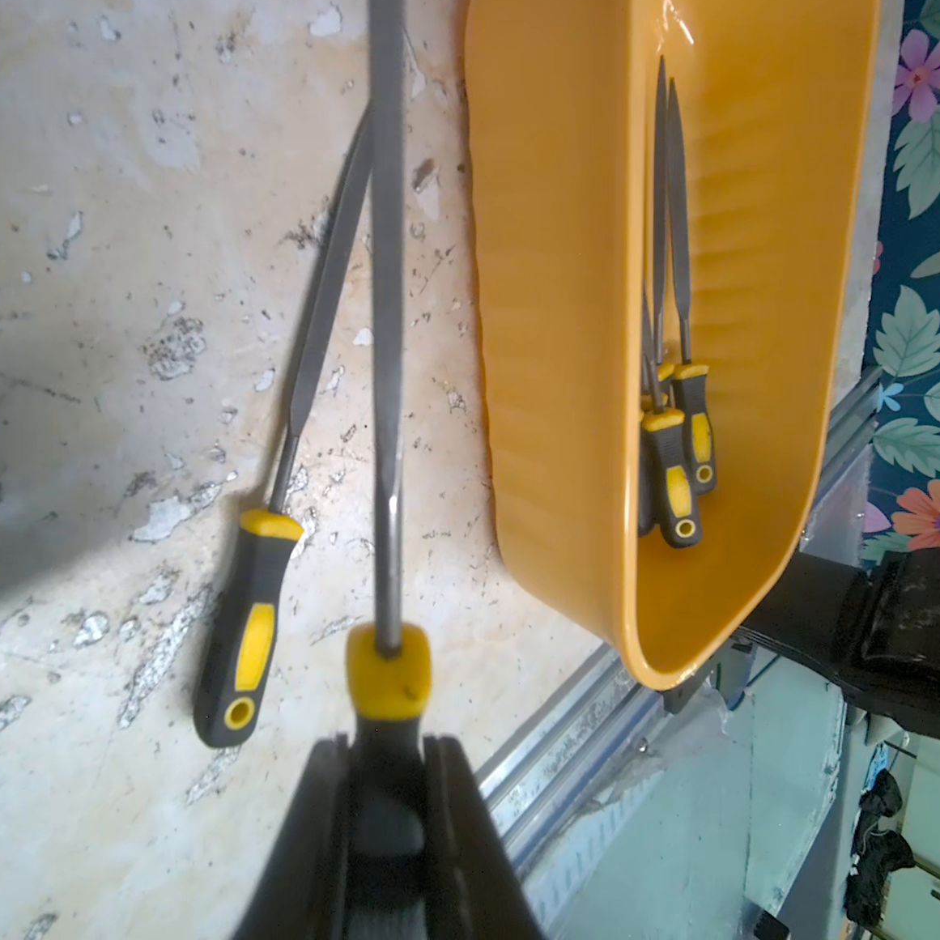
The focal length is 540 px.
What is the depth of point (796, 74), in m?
0.215
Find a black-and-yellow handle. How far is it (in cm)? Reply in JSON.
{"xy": [228, 699], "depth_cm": 14.3}
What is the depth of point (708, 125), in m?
0.240
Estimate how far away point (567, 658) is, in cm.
27.2
